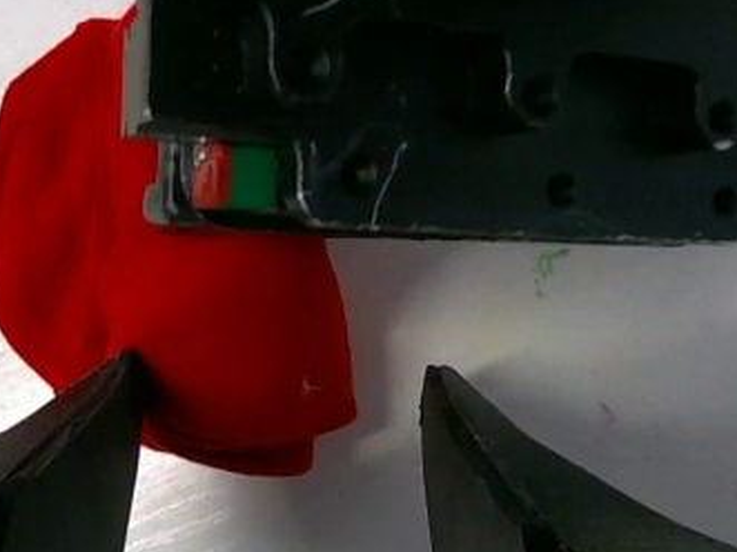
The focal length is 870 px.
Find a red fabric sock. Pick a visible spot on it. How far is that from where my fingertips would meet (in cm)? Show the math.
Where the fingertips would meet: at (282, 380), depth ≈ 14.9 cm
Red fabric sock: at (234, 317), depth ≈ 14.0 cm
Forward = object depth − fingertip depth = 14.0 − 14.9 = -0.9 cm
Right of the fingertips ≈ -0.7 cm
Down from the fingertips ≈ -1.1 cm
Total distance = √(forward² + right² + down²) = √((-0.9)² + (-0.7)² + (-1.1)²) = 1.6 cm
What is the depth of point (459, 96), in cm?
7.2
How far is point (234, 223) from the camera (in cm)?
8.2
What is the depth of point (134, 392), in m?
0.14
